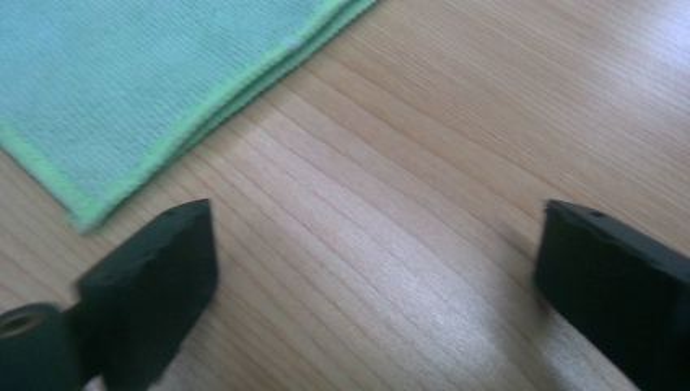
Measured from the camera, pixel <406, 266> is 10 centimetres away.
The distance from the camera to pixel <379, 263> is 10 centimetres.
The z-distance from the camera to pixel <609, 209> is 11 centimetres.
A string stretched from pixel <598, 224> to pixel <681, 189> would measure 7 centimetres.
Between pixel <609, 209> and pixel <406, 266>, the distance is 7 centimetres.
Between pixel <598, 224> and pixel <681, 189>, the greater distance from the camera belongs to pixel <681, 189>.
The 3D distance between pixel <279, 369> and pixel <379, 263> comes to 4 centimetres.
